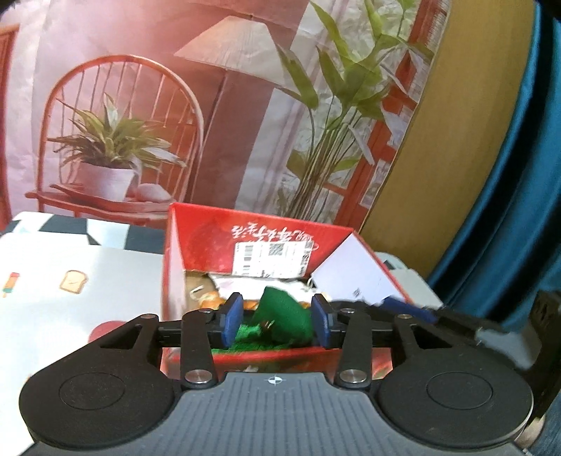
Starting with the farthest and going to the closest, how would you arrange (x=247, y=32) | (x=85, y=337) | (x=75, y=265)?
(x=247, y=32)
(x=75, y=265)
(x=85, y=337)

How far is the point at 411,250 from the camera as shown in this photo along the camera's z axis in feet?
2.45

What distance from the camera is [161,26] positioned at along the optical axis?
1.123ft

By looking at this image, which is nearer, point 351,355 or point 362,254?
point 351,355

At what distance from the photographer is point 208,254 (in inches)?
14.79

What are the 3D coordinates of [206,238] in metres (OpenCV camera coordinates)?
(-0.099, 0.004, 0.359)

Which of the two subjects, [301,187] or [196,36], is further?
[301,187]

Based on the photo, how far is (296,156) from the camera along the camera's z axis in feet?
1.95

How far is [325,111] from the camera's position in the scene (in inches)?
21.38

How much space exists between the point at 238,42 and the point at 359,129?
0.35 m

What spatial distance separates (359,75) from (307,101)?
148mm

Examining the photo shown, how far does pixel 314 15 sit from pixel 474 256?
0.76 meters

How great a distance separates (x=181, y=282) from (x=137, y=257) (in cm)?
12.8

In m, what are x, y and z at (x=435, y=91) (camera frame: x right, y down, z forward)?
(0.439, -0.400, 0.542)

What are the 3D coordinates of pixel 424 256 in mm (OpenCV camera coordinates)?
(470, 66, 736)

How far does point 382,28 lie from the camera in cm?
43.5

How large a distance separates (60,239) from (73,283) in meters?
0.12

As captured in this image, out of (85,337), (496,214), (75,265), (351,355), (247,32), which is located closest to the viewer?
(351,355)

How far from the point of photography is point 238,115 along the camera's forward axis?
50.5 cm

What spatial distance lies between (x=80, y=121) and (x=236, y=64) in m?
0.35

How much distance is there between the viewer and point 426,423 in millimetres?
38

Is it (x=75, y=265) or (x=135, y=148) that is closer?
(x=75, y=265)

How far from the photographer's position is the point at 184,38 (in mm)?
374
